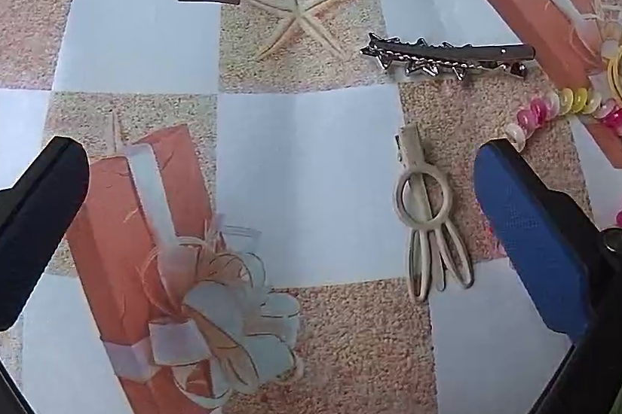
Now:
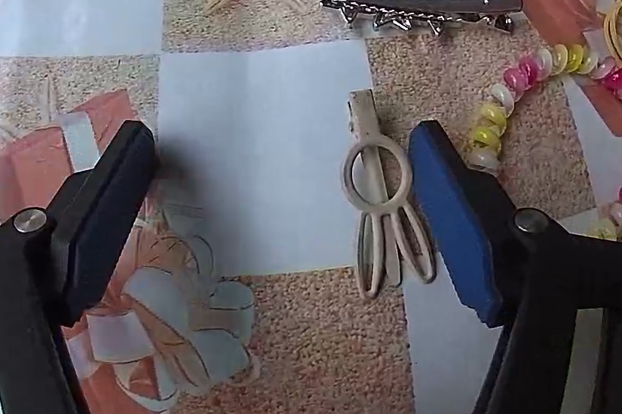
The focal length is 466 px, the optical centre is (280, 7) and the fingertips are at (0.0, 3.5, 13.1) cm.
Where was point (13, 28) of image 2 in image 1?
[77, 66]
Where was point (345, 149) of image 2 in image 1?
[396, 177]
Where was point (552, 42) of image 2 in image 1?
[560, 86]
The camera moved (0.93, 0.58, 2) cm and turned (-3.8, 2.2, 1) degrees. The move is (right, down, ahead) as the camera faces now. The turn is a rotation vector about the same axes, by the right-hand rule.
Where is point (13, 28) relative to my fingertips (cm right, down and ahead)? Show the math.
In image 1: (77, 66)
Lens distortion: too large to triangulate
Depth by eye: about 14.0 cm
Right of the camera: about -9.1 cm
Down from the camera: about 0.7 cm
From the fingertips = (right, down, depth) - fingertips = (-9.1, 0.7, 14.0) - (0.0, 3.5, 13.1) = (-9.1, -2.8, 0.9) cm
Between the fingers? no
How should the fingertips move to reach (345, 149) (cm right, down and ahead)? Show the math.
In image 1: (396, 177)
Lens distortion: too large to triangulate
Depth by eye: about 12.2 cm
Right of the camera: about 1.8 cm
Down from the camera: about 3.9 cm
From the fingertips = (right, down, depth) - fingertips = (1.8, 3.9, 12.2) - (0.0, 3.5, 13.1) = (1.8, 0.4, -0.9) cm
Between the fingers? yes
